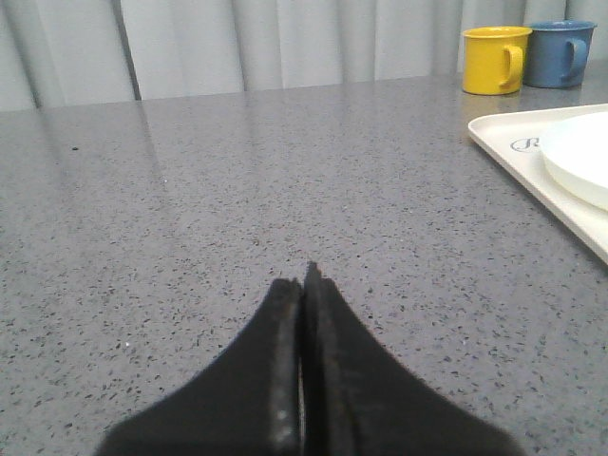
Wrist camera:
Distance of the spot at x=513, y=427 from the lens? 165 millimetres
Between the spot at x=120, y=187 and the spot at x=158, y=94, how much farther out is the latter? 288 millimetres
How distant is the spot at x=120, y=187 from the spot at x=36, y=441? 246 millimetres
